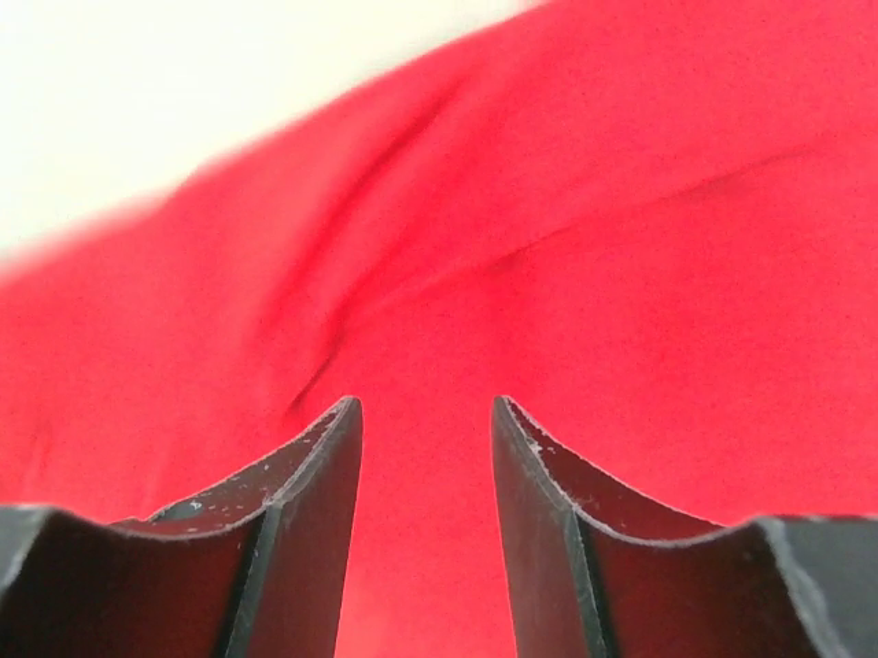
For alignment with the red cloth at (598,213), would you move the gripper left or right? Format: JSON
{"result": "right"}
Along the approach direction, how far is the red cloth at (598,213) past the fingertips in inches? Round it. Format: JSON
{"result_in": 4}
